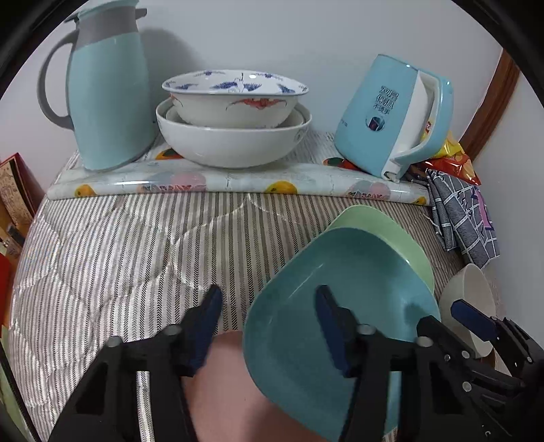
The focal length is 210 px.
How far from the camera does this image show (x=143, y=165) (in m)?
0.219

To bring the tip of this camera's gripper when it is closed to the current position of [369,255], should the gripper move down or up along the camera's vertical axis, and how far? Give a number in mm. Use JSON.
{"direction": "up", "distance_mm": 19}

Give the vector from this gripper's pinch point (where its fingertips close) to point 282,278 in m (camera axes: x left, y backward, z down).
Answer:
(-0.009, 0.003, -0.009)

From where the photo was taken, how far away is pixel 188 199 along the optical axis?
21.8cm

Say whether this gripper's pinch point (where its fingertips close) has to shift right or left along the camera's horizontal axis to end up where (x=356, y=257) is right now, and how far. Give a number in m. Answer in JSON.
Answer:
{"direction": "right", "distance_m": 0.070}

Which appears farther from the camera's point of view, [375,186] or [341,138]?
[341,138]

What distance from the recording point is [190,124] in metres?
0.193

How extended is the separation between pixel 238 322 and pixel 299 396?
7.9 centimetres

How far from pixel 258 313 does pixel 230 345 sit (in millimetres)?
44

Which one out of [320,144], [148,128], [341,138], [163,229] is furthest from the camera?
[320,144]

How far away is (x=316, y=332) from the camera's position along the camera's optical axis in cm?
13.0

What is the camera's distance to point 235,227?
209 millimetres

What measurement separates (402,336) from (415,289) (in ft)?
0.133

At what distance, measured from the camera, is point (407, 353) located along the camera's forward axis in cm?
6.0

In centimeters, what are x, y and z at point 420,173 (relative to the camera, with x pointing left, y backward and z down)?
(-29.1, -30.8, -12.1)

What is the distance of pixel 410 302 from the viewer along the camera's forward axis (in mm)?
139

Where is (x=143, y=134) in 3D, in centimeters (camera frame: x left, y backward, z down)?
(17.6, -23.1, -14.3)

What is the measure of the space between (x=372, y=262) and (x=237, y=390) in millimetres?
145

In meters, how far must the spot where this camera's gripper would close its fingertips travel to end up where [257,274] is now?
0.057

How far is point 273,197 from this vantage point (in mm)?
239

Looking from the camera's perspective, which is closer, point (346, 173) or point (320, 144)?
point (346, 173)

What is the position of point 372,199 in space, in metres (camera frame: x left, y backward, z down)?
(-0.148, -0.267, -0.052)

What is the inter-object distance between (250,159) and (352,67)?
0.293 meters

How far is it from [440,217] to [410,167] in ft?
0.411

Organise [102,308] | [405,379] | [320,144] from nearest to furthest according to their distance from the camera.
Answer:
[405,379] → [102,308] → [320,144]

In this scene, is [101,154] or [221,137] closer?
[221,137]

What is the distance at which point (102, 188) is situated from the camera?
18.7 centimetres
